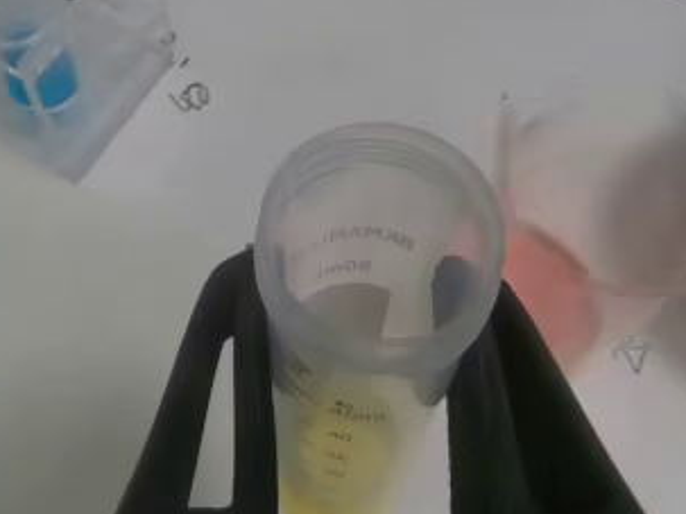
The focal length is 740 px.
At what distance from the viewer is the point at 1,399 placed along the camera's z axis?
28.8 cm

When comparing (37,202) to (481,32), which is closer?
(37,202)

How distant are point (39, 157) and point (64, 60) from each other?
5.6cm

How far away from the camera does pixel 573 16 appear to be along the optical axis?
0.406 metres

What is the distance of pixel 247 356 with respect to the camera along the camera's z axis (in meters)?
0.101

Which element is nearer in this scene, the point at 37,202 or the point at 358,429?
the point at 358,429

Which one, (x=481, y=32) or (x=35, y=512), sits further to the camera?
(x=481, y=32)

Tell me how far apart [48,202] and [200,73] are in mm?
99

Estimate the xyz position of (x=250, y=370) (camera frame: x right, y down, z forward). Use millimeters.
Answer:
(-13, 16, 99)

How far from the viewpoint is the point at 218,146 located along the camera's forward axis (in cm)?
35.1

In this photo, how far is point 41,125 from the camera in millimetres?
347

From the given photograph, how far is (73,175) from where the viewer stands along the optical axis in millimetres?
337

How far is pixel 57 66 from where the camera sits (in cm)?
30.4

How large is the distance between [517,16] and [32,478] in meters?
0.326

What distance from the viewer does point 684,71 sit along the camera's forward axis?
39.6cm

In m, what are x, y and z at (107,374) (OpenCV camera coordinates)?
(-0.098, 0.049, 0.297)
